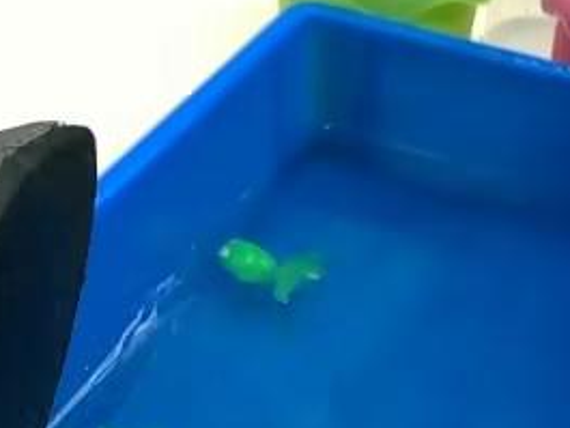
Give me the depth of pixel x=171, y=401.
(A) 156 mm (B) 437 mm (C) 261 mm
(C) 261 mm
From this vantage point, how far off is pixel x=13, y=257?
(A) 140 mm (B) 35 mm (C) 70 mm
(C) 70 mm
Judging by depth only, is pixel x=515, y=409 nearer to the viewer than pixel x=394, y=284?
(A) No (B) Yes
(B) Yes
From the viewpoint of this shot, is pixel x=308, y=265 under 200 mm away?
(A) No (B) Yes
(A) No
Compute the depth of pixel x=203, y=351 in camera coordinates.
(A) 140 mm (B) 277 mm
(B) 277 mm
